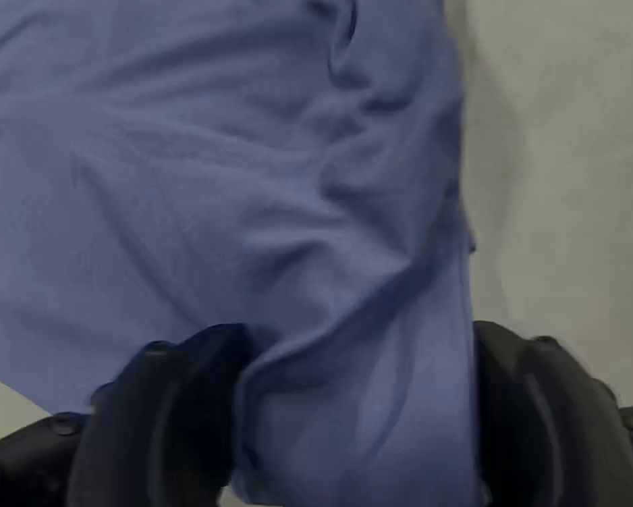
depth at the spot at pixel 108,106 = 20.3 cm
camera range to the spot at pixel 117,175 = 19.1 cm
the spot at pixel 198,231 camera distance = 17.6 cm
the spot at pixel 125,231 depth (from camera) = 18.7 cm
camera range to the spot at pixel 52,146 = 20.7 cm
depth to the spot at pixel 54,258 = 19.9 cm
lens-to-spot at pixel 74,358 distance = 19.2 cm
